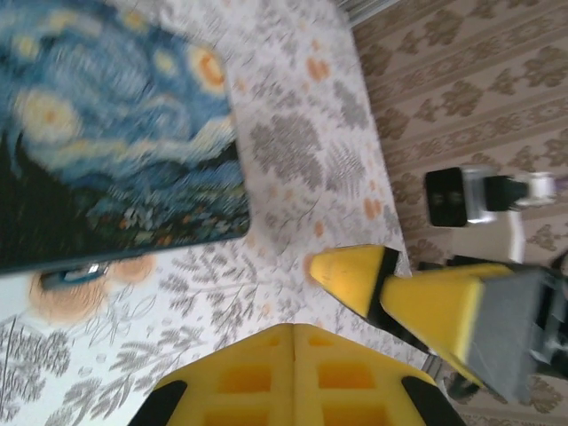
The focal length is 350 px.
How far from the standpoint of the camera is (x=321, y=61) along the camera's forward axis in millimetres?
553

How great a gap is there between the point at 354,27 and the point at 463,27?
0.222 m

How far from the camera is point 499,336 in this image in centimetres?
14.6

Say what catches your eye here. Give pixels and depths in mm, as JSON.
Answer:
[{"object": "tin", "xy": [107, 133], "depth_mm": 158}]

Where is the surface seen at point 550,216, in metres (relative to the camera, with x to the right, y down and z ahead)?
(0.454, 0.004, 0.589)

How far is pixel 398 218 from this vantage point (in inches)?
27.14

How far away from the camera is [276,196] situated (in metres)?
0.379

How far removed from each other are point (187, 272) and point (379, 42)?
66.9 centimetres

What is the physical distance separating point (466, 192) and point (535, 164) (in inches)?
19.30

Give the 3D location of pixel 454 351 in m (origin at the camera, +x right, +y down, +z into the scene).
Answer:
(0.069, 0.057, 0.141)

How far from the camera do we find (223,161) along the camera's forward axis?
21.6 centimetres

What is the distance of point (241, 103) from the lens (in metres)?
0.365

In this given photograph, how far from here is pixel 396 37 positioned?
0.703 metres

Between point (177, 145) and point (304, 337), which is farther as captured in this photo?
point (177, 145)

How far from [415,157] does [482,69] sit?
0.193 m

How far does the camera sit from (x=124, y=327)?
220mm

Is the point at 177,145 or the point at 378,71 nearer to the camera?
the point at 177,145

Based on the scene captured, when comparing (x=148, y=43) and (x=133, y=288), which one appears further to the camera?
(x=133, y=288)
